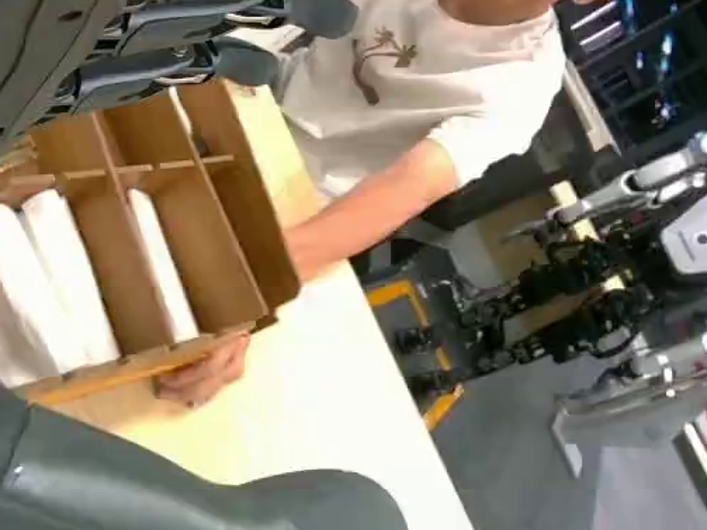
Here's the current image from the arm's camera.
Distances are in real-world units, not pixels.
The distance separating the spot at pixel (x=509, y=356) and the spot at pixel (x=183, y=415) is roughly 2.00 m.
The range from the camera to the spot at pixel (x=509, y=356) is 2.29 m.
The spot at pixel (x=139, y=399) is at a depth of 0.40 m.
The depth of the spot at pixel (x=548, y=312) is 2.32 m.
